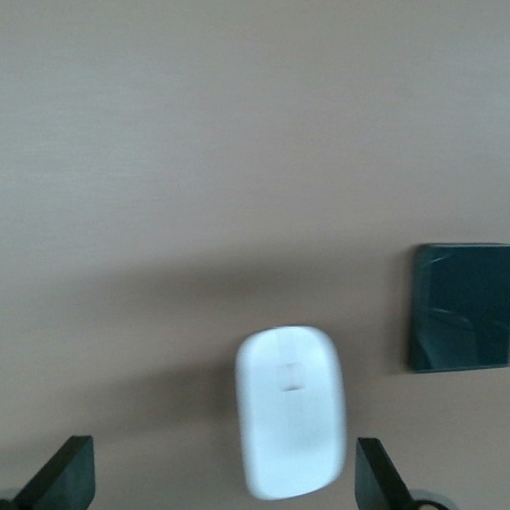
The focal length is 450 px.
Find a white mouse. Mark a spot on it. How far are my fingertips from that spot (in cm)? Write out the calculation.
Where the fingertips would meet: at (225, 447), depth: about 16.4 cm
White mouse: at (289, 373), depth: about 27.3 cm
Ahead = object depth - fingertip depth = 27.3 - 16.4 = 10.9 cm
Right of the fingertips: about 3.2 cm
Down from the fingertips: about -0.5 cm
Total distance = sqrt(ahead^2 + right^2 + down^2) = sqrt(10.9^2 + 3.2^2 + (-0.5)^2) = 11.4 cm
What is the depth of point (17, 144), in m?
0.233
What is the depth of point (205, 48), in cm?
24.4
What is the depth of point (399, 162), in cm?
27.9
